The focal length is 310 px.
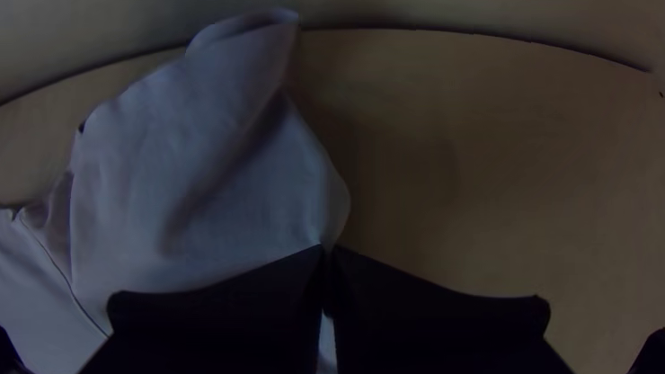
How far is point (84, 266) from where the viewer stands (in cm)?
11.9

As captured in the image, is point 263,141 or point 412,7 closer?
point 263,141

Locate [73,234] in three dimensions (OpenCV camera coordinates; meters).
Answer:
(-0.138, 0.028, 0.121)

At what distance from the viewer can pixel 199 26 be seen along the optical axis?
6.16 inches

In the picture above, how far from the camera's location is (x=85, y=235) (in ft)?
0.400

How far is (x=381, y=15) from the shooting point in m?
0.160

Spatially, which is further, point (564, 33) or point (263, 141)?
point (564, 33)

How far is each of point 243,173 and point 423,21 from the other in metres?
0.137

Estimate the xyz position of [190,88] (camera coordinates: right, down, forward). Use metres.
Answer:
(-0.066, -0.045, 0.127)

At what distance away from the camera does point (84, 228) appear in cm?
12.2

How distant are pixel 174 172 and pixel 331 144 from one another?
0.072 m

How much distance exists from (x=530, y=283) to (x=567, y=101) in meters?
0.111

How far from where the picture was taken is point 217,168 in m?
0.124

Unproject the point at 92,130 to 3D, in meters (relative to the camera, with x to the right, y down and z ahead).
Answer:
(-0.128, -0.028, 0.126)

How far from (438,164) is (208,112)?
0.107 m

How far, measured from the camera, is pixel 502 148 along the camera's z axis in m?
0.138

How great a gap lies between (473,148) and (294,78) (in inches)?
3.72

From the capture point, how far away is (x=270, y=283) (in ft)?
0.210

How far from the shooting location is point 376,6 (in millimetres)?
154

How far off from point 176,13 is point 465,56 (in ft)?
0.553

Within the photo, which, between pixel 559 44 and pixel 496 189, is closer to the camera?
pixel 496 189
